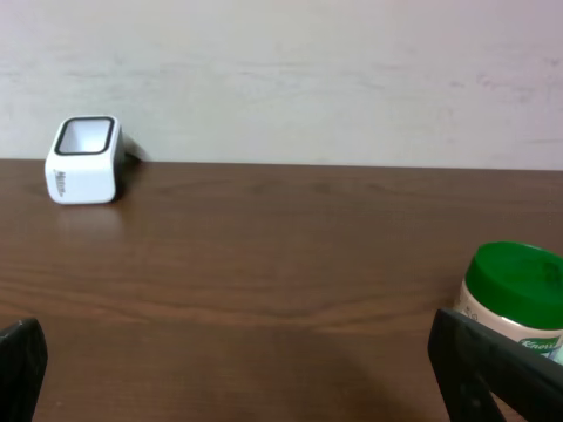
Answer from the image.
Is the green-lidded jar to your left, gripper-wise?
no
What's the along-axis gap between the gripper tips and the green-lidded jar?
121mm
